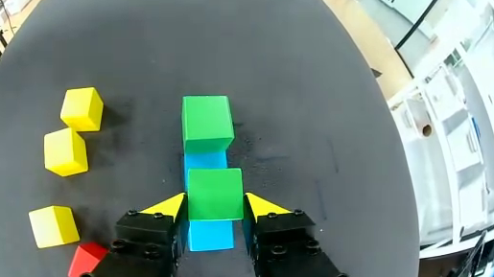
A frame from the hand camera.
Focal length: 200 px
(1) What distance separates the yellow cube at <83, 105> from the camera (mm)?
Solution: The yellow cube at <83, 105> sits about 141 millimetres away.
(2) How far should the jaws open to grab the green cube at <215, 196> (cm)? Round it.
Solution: I'd estimate 3 centimetres.
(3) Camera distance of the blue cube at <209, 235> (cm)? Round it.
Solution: The blue cube at <209, 235> sits about 12 centimetres away.
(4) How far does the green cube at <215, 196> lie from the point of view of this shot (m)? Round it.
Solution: It's about 0.10 metres away.
